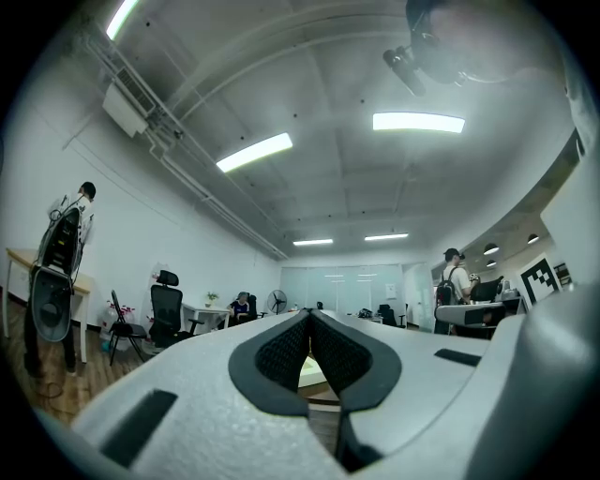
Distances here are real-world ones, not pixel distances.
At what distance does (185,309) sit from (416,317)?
694.4 cm

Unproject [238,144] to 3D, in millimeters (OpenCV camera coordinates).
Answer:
(-1296, -1867, 2312)

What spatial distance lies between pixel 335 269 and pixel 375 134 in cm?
405.2

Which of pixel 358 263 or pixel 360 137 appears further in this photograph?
pixel 358 263

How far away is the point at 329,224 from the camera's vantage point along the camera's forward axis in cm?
440.7

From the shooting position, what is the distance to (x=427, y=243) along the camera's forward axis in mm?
4212

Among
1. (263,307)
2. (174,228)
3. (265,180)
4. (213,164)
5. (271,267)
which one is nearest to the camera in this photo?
(174,228)

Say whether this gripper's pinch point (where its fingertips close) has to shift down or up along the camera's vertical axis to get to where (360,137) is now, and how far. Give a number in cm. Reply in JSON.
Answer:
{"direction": "up", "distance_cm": 191.2}

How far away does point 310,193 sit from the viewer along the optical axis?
363.1cm

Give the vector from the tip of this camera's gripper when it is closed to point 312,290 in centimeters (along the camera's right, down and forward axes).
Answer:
(25.4, 166.9, 462.2)

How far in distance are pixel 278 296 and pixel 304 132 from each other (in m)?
4.721

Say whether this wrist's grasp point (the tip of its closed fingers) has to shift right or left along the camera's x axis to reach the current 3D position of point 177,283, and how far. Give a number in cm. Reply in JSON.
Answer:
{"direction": "left", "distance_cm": 175.6}

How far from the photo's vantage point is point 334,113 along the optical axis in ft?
5.905

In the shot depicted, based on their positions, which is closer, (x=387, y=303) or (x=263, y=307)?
(x=387, y=303)

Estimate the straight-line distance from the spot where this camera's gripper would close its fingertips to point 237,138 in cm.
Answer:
312.1

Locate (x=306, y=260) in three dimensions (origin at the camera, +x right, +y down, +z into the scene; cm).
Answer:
(3.9, 75.1, 531.3)

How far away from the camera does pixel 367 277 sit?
14.400 feet

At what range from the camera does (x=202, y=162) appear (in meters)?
2.200

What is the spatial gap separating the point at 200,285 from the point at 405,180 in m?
5.196

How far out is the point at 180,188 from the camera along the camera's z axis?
2186 millimetres

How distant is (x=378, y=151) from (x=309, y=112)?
1.487m

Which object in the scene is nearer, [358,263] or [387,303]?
[387,303]

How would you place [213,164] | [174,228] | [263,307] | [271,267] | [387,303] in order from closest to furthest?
[174,228], [213,164], [387,303], [263,307], [271,267]

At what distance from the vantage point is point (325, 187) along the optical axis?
3.349 m

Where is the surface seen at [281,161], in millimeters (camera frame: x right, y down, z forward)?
(-494, -1667, 2755)

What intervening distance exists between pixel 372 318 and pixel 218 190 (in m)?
4.868

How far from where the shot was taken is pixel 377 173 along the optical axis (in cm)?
283.3
